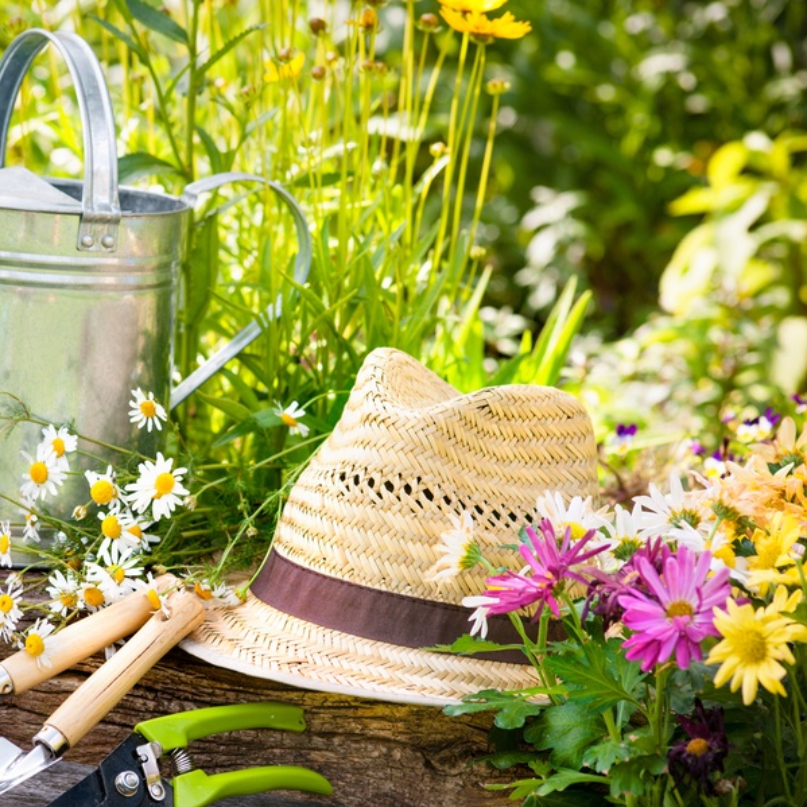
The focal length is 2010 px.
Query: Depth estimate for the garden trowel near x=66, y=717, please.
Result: 1.28 m
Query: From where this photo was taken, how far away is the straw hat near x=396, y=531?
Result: 1.32 m
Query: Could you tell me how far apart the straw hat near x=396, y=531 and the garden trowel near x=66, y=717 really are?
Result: 0.25 m
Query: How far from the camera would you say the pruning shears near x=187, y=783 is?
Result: 1.32 m
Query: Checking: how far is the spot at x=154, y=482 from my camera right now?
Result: 1.36 m
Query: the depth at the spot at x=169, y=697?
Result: 1.42 m
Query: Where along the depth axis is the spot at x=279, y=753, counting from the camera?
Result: 1.40 m
